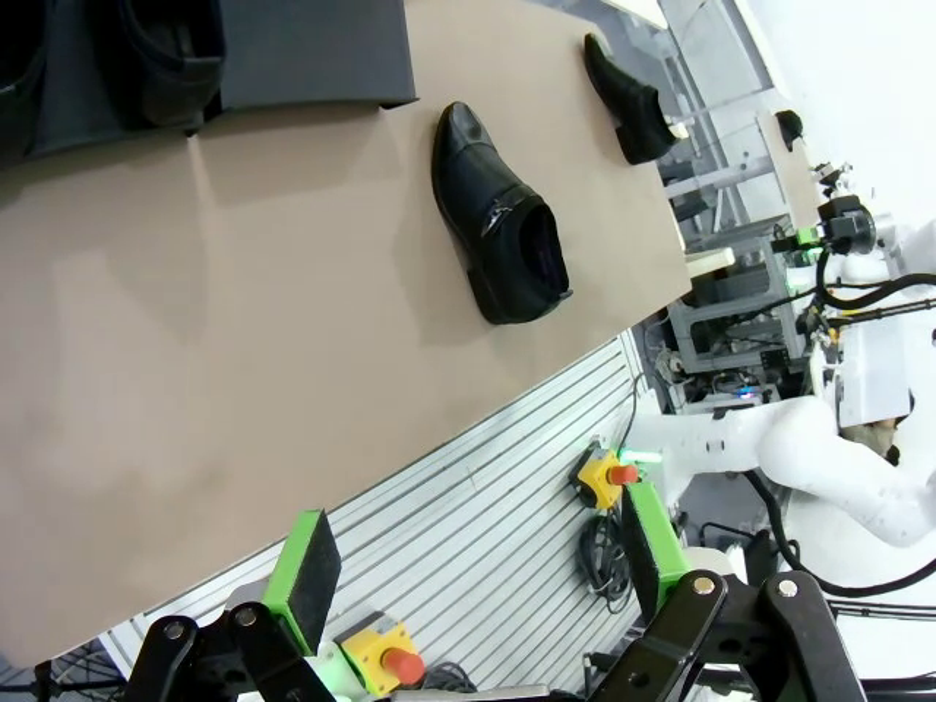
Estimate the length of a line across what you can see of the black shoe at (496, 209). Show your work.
Actual size ≈ 10.4 cm
Opposite edges: (450, 229), (536, 194)
Size in pixels = √((536 - 450)² + (229 - 194)²) = 93 px
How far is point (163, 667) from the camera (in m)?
0.08
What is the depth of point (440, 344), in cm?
56.5
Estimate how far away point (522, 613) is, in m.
0.79
